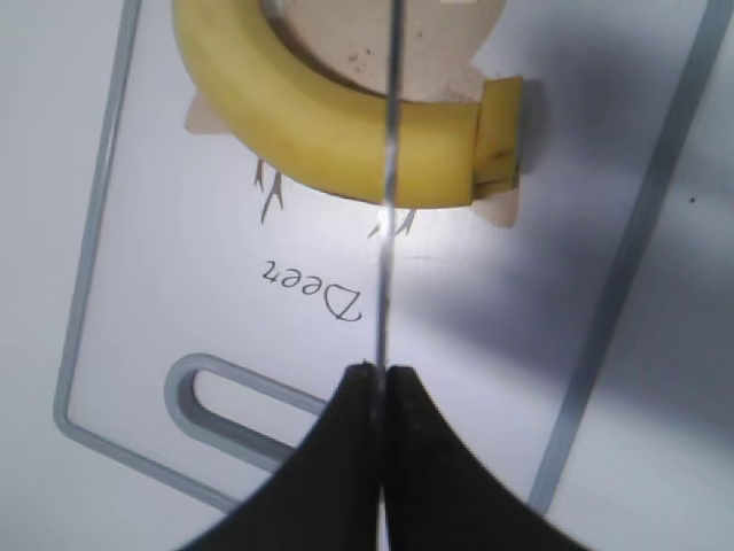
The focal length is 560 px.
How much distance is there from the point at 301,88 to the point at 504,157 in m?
0.067

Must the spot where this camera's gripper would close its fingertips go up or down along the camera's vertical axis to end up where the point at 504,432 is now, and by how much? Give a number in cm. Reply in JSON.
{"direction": "down", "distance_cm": 3.2}

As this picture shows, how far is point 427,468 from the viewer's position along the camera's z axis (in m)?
0.079

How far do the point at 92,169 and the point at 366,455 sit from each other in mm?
201

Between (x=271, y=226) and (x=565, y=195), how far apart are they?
0.356ft

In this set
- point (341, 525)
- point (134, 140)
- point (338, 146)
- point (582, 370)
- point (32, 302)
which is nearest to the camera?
point (341, 525)

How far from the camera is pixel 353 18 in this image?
19.4cm

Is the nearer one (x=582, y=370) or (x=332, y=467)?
(x=332, y=467)

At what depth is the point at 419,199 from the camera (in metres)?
0.178

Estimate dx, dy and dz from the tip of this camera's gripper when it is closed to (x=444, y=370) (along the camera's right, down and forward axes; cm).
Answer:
(2.5, 0.9, 9.0)

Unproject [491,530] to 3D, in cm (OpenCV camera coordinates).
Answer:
(1.4, 3.1, 6.4)

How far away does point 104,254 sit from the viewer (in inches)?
9.50

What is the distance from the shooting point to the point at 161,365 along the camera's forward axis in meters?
0.243

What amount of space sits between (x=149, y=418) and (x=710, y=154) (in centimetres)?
24.1

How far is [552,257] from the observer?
0.195m

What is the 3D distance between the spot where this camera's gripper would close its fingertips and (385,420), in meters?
0.015

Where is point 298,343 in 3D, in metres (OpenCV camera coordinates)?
(-0.029, 0.034, 0.225)

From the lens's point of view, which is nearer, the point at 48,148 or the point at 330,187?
the point at 330,187

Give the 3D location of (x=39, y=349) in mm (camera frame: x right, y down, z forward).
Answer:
(-153, 42, 262)

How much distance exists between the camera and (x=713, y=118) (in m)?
0.181

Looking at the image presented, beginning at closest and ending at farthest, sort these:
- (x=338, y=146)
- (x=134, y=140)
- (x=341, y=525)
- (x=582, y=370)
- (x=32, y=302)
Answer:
(x=341, y=525), (x=338, y=146), (x=582, y=370), (x=134, y=140), (x=32, y=302)

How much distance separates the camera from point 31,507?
0.935 feet

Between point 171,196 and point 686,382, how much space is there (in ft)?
0.667

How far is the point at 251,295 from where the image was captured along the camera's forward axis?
0.226 metres

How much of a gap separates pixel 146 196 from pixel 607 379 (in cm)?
19.1

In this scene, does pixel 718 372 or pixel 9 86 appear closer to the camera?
pixel 718 372

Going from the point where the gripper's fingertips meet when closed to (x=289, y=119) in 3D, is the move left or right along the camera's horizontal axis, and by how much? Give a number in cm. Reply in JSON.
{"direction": "left", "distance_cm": 2.8}
